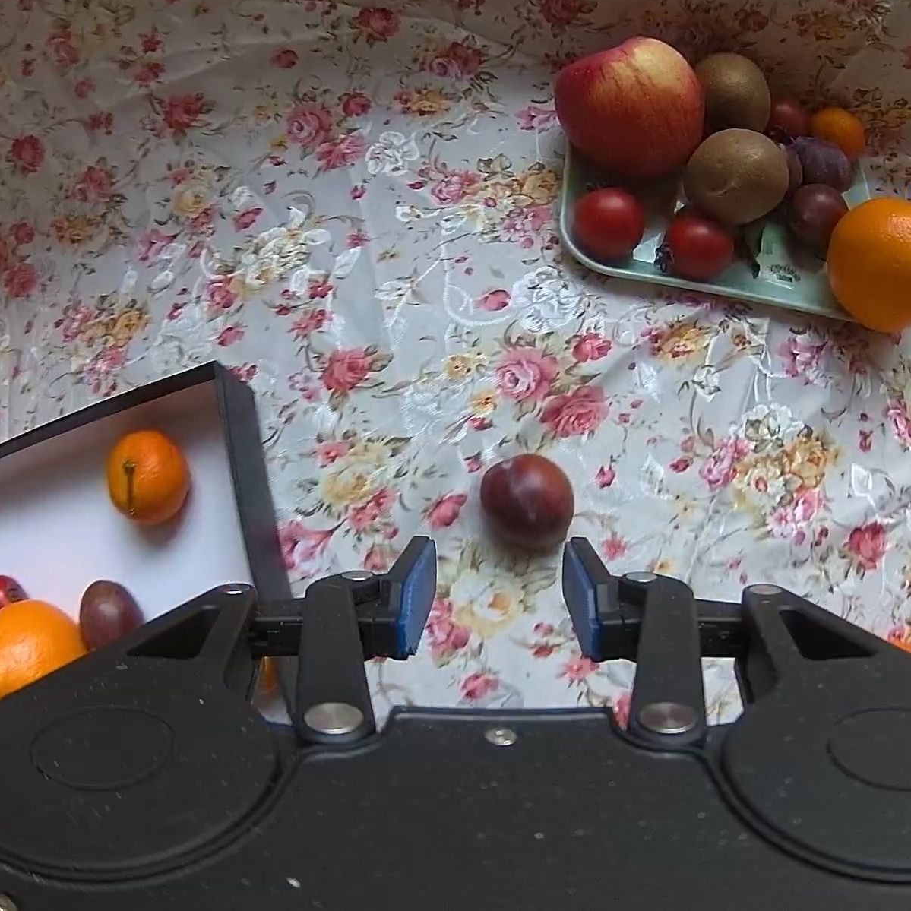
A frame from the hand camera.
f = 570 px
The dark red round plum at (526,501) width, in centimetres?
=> 3.5 cm
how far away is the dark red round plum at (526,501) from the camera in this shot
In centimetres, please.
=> 21.0 cm
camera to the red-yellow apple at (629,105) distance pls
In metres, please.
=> 0.222 m
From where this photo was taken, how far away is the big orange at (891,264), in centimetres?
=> 20.0 cm
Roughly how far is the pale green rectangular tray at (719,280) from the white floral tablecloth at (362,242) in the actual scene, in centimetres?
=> 18.2 cm
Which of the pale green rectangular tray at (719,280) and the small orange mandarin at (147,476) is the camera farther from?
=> the pale green rectangular tray
